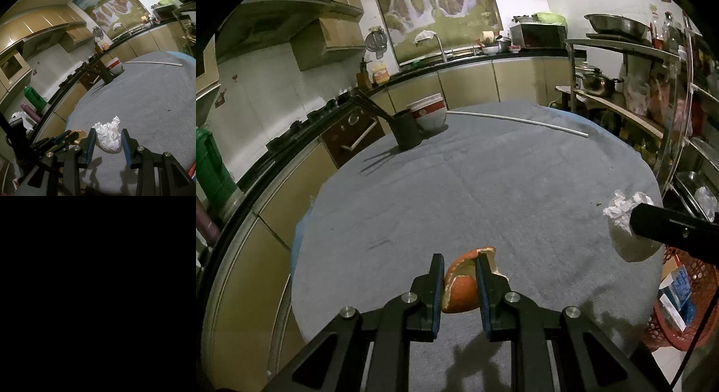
closer to camera: pixel column 184, row 83 or pixel column 182, row 107? Return JSON.
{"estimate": "pixel column 182, row 107"}

How far is the orange peel at column 82, row 134 from the crumpled white paper ball at column 110, row 138, in inches? Return JSON.
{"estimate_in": 4.5}

Please give distance of pixel column 184, row 83 from pixel column 180, row 150. (Unit: inches) Return JSON.
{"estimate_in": 8.7}

